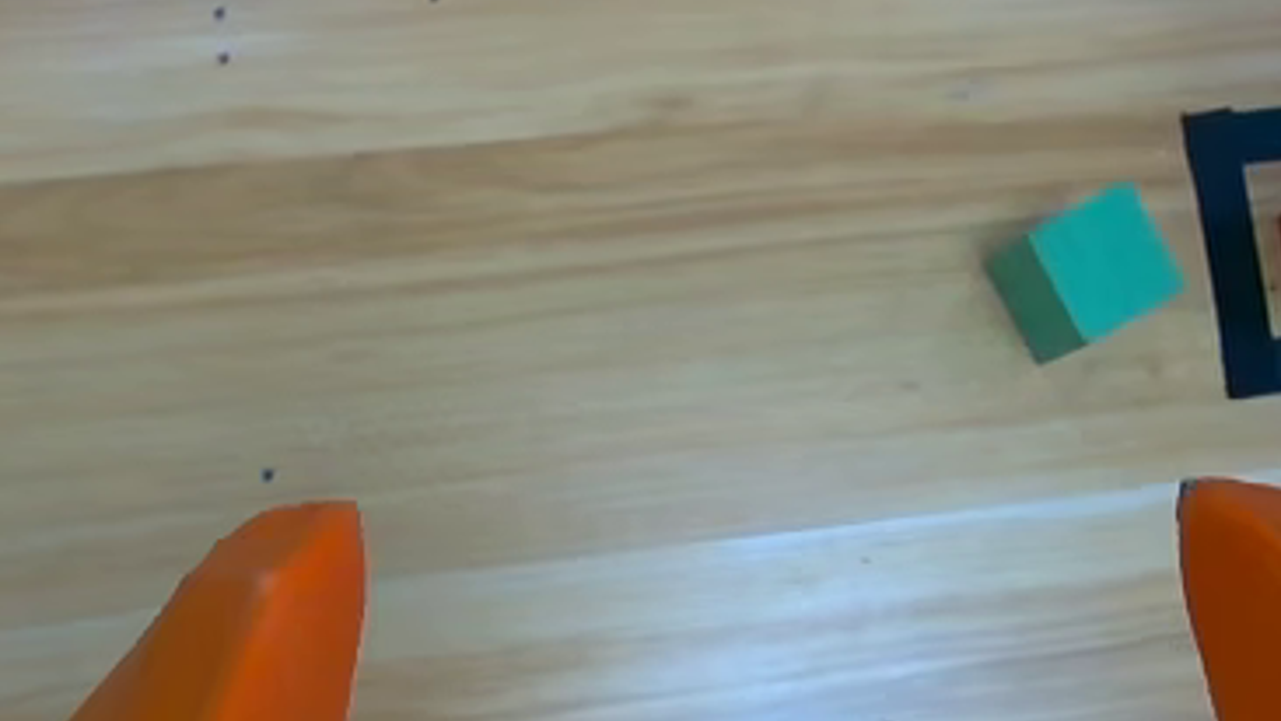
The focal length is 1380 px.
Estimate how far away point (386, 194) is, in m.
0.447
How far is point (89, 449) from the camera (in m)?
0.427
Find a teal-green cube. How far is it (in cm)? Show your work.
Position in the image: (1093, 271)
Edge pixels: (1009, 314), (1157, 234)
Span in pixels = √((1157 - 1009)² + (314 - 234)²) = 168 px
Physical span ≈ 5.3 cm
Distance = focal length · physical span / span in pixels = 1380 · 5.3 / 168 = 43.5 cm
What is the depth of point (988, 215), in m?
0.473
